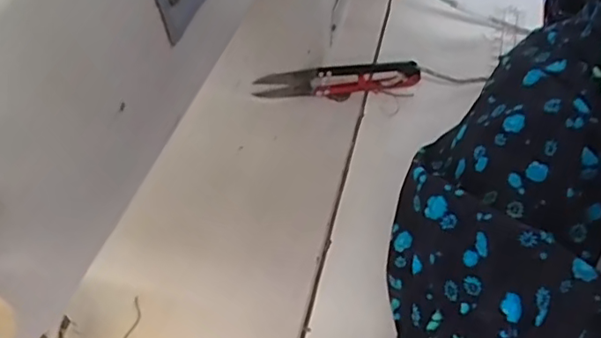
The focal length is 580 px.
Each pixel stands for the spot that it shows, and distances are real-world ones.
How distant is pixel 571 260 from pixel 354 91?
0.19m

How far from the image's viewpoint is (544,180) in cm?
25.6

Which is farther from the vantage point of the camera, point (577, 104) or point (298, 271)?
point (298, 271)

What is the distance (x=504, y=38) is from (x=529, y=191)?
17.9 centimetres

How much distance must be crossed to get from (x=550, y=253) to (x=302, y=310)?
12.7 centimetres

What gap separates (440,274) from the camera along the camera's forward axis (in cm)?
23.9

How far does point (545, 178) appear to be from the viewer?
0.26 meters

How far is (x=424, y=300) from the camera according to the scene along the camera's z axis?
24.0 cm

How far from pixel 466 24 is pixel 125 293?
30.4cm

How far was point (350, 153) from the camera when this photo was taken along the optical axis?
0.35m

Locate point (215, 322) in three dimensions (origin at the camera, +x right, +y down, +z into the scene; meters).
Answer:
(-0.044, 0.079, 0.296)

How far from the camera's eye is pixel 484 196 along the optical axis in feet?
0.85

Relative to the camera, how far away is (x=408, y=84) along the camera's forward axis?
1.231 ft

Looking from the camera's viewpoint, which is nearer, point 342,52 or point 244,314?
point 244,314

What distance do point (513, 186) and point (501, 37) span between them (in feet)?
0.60

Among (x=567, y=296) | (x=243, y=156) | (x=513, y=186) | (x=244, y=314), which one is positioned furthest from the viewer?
(x=243, y=156)

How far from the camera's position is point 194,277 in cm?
30.9

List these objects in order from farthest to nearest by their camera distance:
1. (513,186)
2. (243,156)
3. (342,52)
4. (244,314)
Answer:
(342,52) → (243,156) → (244,314) → (513,186)

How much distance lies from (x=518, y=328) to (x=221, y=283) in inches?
6.07

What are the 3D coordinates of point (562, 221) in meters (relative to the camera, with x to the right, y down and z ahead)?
(0.115, 0.023, 0.253)

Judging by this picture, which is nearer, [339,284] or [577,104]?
[577,104]

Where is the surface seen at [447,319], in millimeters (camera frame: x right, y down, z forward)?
(58, 60, 230)

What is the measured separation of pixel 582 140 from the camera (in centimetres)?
26.1
